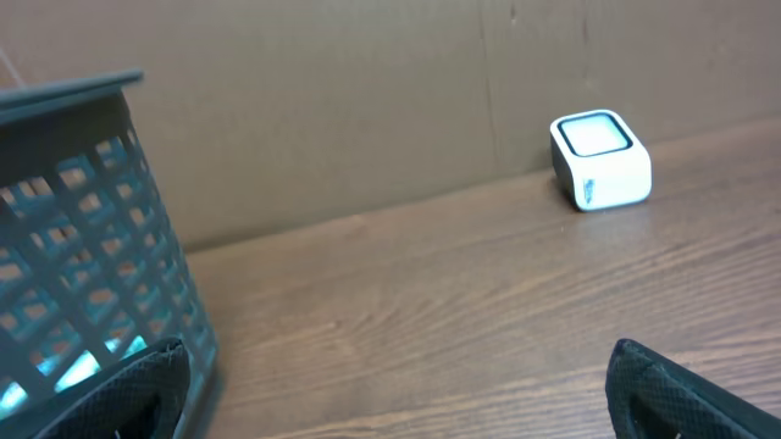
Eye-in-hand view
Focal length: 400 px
Aligning the TCP with the basket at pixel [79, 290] requires a shift to the left.
Counting only the direction the gripper points, the basket is ahead of the jaw tips by 0.111 metres.
